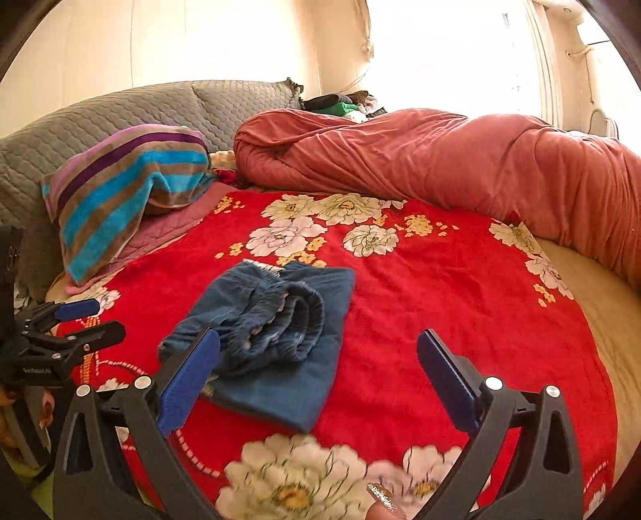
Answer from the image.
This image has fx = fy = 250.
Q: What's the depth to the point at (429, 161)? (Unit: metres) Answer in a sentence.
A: The distance between the lens and the point at (429, 161) is 0.517 metres.
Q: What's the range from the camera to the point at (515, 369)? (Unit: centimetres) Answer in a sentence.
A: The point at (515, 369) is at a depth of 18.4 centimetres.
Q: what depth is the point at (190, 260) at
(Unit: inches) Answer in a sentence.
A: In this image, the depth of the point at (190, 260) is roughly 18.0 inches.
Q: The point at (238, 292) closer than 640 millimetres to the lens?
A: yes
